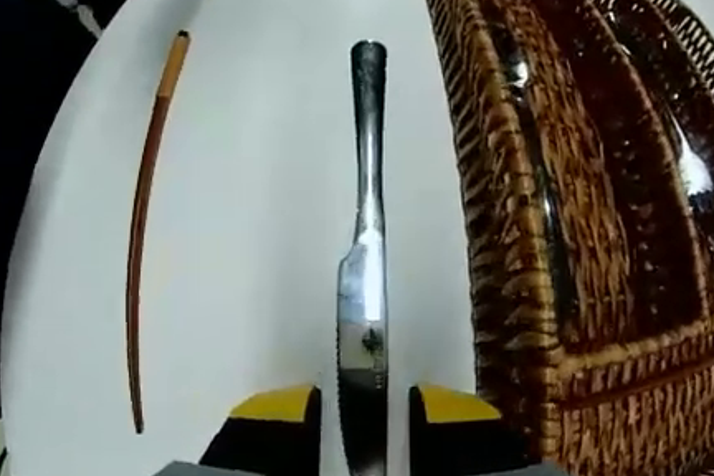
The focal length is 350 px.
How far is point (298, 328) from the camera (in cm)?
13.3
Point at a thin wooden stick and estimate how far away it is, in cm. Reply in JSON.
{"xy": [144, 200], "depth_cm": 15.0}
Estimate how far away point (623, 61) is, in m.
0.122
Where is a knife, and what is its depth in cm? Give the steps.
Position in the image: (366, 280)
Endpoints: (339, 276), (385, 276)
Apparent size = 385 - 339 = 46 px
Real size ≈ 1.8 cm
Depth = focal length · real size / apparent size = 350 · 1.8 / 46 = 13.7 cm
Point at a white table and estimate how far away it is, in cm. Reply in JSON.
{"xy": [260, 47], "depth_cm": 18.3}
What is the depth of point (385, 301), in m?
0.131
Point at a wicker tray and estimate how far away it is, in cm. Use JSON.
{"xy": [516, 261], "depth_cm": 9.8}
